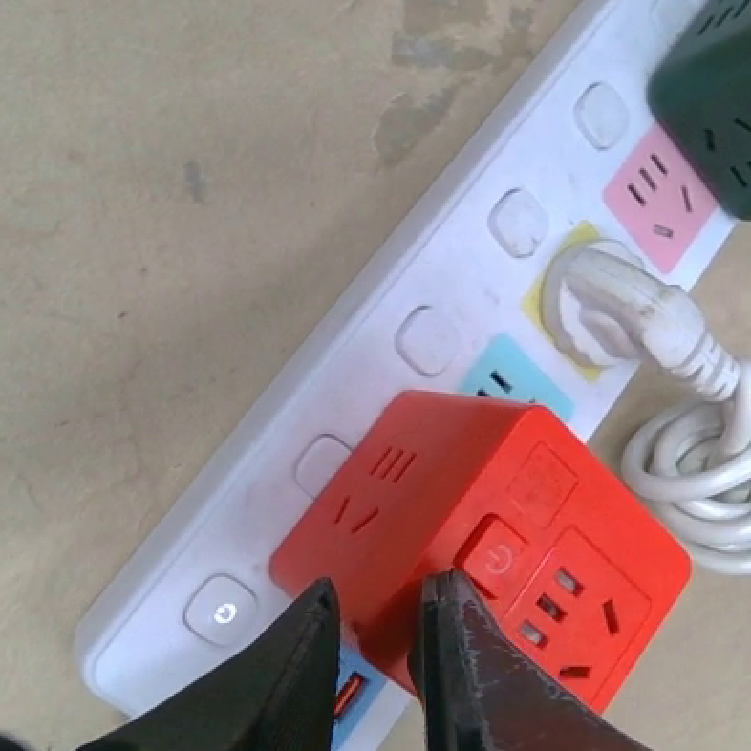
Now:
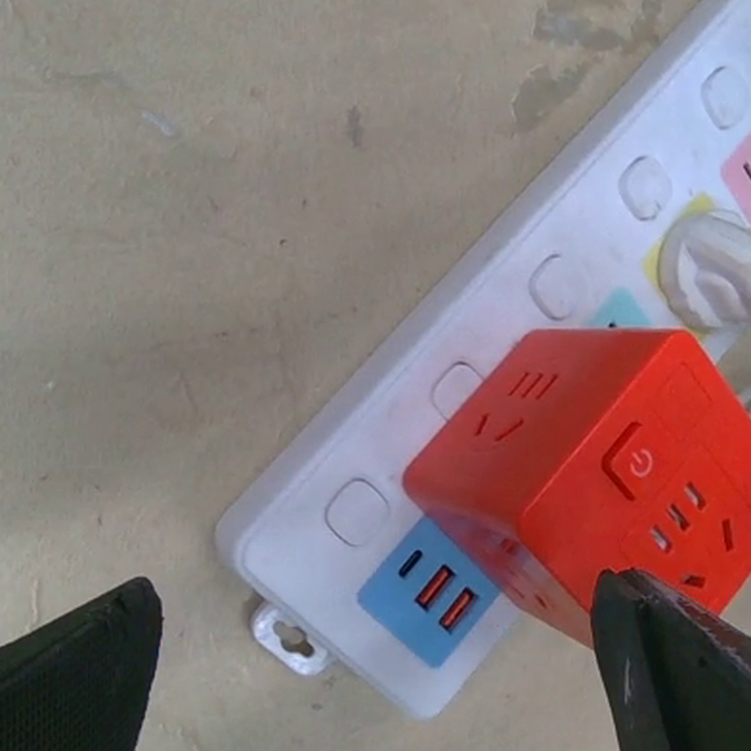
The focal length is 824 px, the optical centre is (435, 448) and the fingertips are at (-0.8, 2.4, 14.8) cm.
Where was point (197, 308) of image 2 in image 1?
[29, 398]
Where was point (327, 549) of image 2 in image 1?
[189, 654]
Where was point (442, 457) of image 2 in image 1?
[306, 545]
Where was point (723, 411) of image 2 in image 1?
[593, 487]
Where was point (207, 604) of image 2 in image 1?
[74, 717]
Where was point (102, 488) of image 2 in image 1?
out of view
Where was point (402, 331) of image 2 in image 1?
[263, 401]
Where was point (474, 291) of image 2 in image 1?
[334, 355]
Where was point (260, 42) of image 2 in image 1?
[74, 98]
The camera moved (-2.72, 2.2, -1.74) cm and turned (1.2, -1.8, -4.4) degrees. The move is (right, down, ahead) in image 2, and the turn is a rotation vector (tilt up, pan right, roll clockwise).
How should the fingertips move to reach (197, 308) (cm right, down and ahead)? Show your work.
Match in image 1: (29, 398)
Lens distortion: small
With the camera's turn undone = (29, 398) rotated by (-1.2, 1.8, 4.4) degrees = (65, 386)
Shift in x = 65 - 197 = -132 px
Pixels from centre = 65 - 435 = -370 px
Depth = (focal length * move right - pixels from centre * move ahead) / shift = (824 * (-2.72) - (-370) * (-1.74)) / (-132) = (-2241.28 - 643.8) / (-132) = -2885.08 / (-132) = 21.9 cm
Right of the camera = (x - centre x) * depth / focal length = (197 - 435) * 21.9 / 824 = -6.3 cm
Down from the camera = (y - centre y) * depth / focal length = (308 - 448) * 21.9 / 824 = -3.7 cm
From the fingertips = (right, down, depth) - fingertips = (-6.3, -3.7, 21.9) - (-0.8, 2.4, 14.8) = (-5.5, -6.1, 7.1) cm
Between the fingers? no
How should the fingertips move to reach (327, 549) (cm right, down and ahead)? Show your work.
Match in image 1: (189, 654)
Lens distortion: small
With the camera's turn undone = (189, 654) rotated by (-1.2, 1.8, 4.4) degrees = (200, 652)
Shift in x = 200 - 327 = -127 px
Pixels from centre = 200 - 435 = -235 px
Depth = (focal length * move right - pixels from centre * move ahead) / shift = (824 * (-2.72) - (-235) * (-1.74)) / (-127) = (-2241.28 - 408.9) / (-127) = -2650.18 / (-127) = 20.9 cm
Right of the camera = (x - centre x) * depth / focal length = (327 - 435) * 20.9 / 824 = -2.7 cm
Down from the camera = (y - centre y) * depth / focal length = (549 - 448) * 20.9 / 824 = 2.6 cm
From the fingertips = (right, down, depth) - fingertips = (-2.7, 2.6, 20.9) - (-0.8, 2.4, 14.8) = (-1.9, 0.2, 6.1) cm
Between the fingers? no
